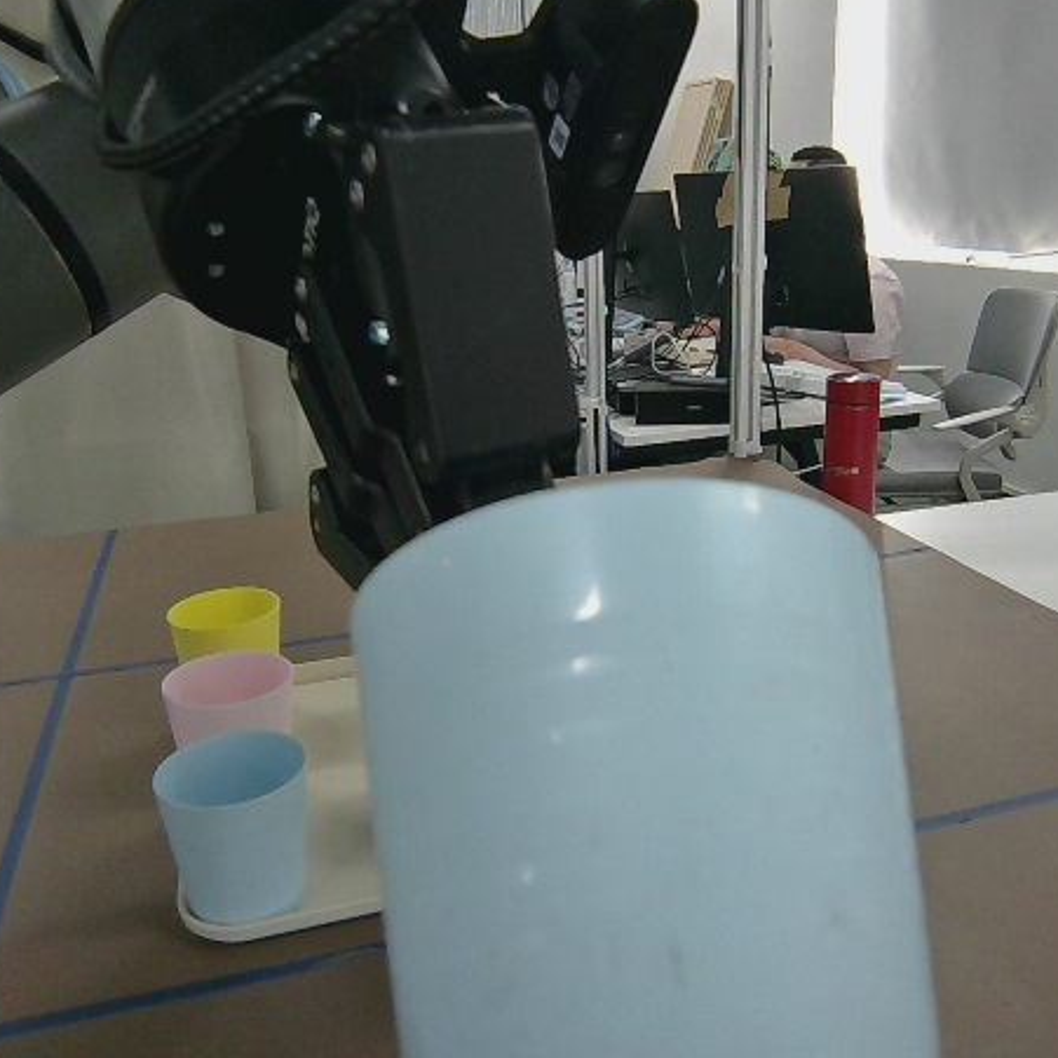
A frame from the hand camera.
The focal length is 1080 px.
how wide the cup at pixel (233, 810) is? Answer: 69 millimeters.
